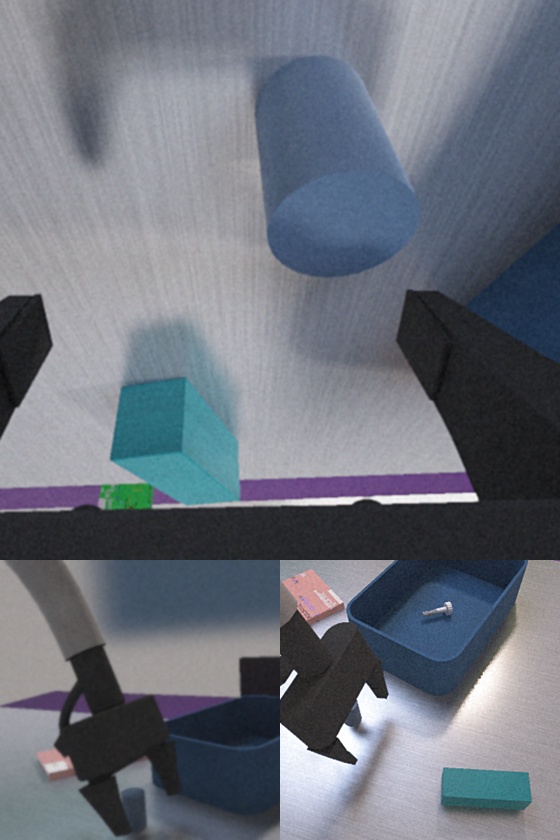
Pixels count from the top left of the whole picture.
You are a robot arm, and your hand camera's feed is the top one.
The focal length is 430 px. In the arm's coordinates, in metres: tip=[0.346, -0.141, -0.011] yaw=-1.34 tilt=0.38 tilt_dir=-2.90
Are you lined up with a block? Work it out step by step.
Block: at (175, 442)
Spot straight below the gripper: (225, 223)
Gap right in the image ≈ -0.026 m
Gap up in the image ≈ -0.117 m
Image right, in the arm's axes = (cos(yaw), sin(yaw)) = (cos(-1.34), sin(-1.34)) = (0.229, -0.973)
Image up, in the arm's axes = (-sin(yaw), cos(yaw)) = (0.973, 0.229)
Move = gap right * image right + gap up * image up = -0.026 * (0.229, -0.973) + (-0.117) * (0.973, 0.229) = (-0.120, -0.001) m
Goal = tip + move = (0.346, -0.141) + (-0.120, -0.001) = (0.226, -0.142) m
Distance to move = sqrt((-0.120)^2 + (-0.001)^2) = 0.120 m
Lined up (within 0.02 m)? 0.120 >= 0.02, so no
